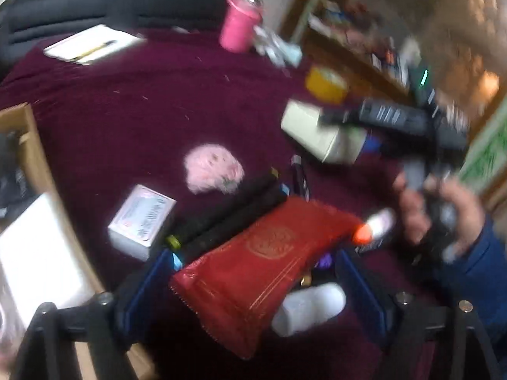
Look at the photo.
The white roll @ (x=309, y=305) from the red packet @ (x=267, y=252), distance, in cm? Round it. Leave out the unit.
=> 6
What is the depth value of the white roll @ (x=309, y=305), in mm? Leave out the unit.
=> 167
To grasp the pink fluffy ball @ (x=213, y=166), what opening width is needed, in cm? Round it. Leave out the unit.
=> 6
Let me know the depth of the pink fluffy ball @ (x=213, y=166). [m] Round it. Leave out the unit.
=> 0.24
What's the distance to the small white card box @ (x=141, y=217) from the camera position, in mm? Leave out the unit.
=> 158
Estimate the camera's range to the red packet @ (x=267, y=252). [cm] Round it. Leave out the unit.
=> 17
